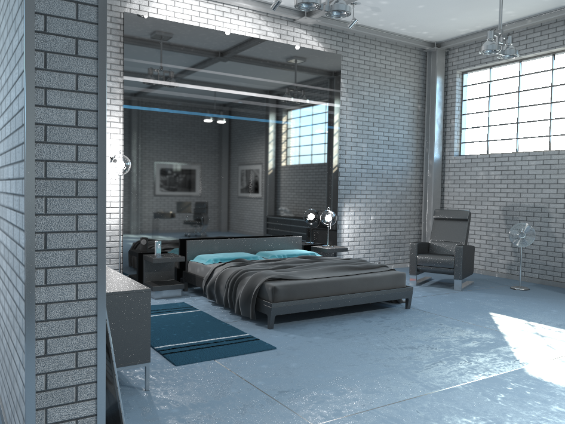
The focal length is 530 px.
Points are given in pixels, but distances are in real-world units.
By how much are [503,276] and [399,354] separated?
4.88m

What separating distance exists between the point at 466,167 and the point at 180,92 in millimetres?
5075

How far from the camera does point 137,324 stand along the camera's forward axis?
3445 millimetres

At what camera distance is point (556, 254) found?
7.78m

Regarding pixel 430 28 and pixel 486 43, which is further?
pixel 430 28

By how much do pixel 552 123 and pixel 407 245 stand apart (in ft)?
10.1

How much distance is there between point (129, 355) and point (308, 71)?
5.70 m

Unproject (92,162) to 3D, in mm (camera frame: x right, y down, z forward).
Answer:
(-793, -206, 2223)

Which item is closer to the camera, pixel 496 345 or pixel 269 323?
pixel 496 345

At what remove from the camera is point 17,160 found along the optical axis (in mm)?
2361

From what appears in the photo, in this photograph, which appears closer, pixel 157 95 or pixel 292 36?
pixel 157 95

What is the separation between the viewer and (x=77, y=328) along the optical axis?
2.22m

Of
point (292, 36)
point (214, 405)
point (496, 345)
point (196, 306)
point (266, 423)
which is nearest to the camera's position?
point (266, 423)

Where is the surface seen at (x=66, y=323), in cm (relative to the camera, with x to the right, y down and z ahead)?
(-89, 46, 219)

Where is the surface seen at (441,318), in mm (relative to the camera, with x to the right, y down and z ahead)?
(1712, 1144, 5698)

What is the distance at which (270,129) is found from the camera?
7717mm

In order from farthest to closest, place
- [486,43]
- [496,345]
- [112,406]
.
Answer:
[486,43]
[496,345]
[112,406]

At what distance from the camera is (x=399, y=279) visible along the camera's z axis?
603 centimetres

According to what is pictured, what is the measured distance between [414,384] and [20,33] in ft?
10.4

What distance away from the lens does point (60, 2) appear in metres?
2.13

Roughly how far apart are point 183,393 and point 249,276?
2196 millimetres

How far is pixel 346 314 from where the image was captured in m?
5.79

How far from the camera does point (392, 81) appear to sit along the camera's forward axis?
915 centimetres
